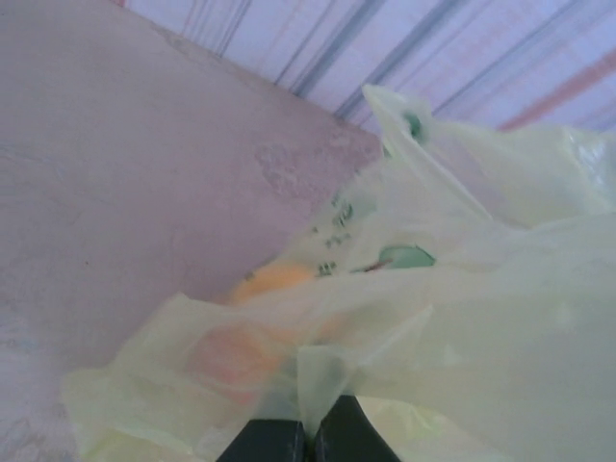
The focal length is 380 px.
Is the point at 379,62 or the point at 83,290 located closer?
the point at 83,290

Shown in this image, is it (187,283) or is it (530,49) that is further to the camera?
(530,49)

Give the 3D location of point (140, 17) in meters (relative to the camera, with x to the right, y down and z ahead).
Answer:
(-0.205, -0.264, 0.465)

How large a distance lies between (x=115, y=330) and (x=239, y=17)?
39.6cm

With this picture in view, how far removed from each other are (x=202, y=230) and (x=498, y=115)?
0.526 m

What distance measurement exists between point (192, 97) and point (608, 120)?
680 millimetres

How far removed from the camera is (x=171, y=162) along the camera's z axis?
40.4 cm

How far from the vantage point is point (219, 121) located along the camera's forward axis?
468 millimetres

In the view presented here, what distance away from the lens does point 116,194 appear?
354 millimetres

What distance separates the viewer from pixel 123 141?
38.1cm

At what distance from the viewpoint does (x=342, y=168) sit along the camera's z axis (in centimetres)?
56.5

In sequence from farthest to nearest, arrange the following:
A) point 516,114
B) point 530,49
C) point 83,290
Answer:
point 516,114, point 530,49, point 83,290

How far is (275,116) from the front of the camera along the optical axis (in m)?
0.530

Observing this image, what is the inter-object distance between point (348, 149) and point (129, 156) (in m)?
0.334

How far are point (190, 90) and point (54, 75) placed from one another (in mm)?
143

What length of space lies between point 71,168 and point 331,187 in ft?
1.042

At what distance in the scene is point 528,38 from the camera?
19.77 inches

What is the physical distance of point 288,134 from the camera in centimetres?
52.9

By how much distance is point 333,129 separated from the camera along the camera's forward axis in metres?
0.597

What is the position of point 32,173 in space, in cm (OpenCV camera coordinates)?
(-23.4, -4.7, 31.9)

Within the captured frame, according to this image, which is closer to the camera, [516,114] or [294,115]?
[294,115]

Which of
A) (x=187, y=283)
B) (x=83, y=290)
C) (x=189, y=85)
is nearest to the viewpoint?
(x=83, y=290)

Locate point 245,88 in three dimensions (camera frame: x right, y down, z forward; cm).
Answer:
(-8.1, -19.6, 52.1)
